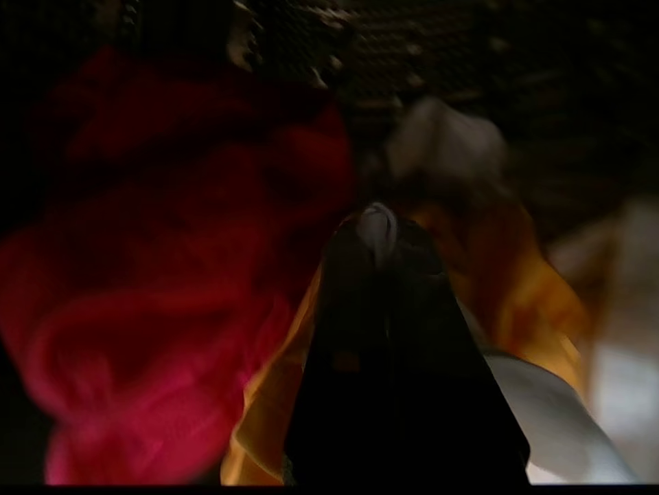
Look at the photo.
A string stretched from point (x=452, y=56) to point (x=601, y=80) would measure 0.111 meters.
Of point (x=601, y=80) and point (x=452, y=56), the one nearer the lens is point (x=601, y=80).
The distance from the camera to point (x=257, y=42) is 0.376 meters.
